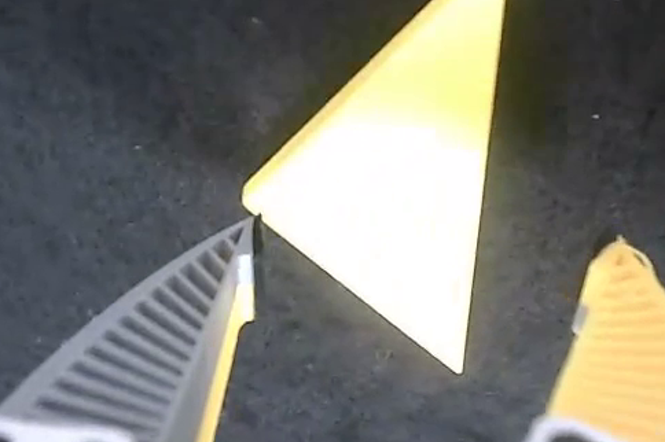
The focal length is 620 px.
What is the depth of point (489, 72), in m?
0.120
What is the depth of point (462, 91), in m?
0.121
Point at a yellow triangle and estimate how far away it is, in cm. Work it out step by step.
Location: (423, 129)
Edges: (294, 136), (485, 158)
Span in the image = sqrt((485 - 294)^2 + (158 - 136)^2) = 192 px
True span: about 3.9 cm
Depth = focal length * true span / span in the image = 620 * 3.9 / 192 = 12.6 cm
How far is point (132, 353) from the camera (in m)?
0.092
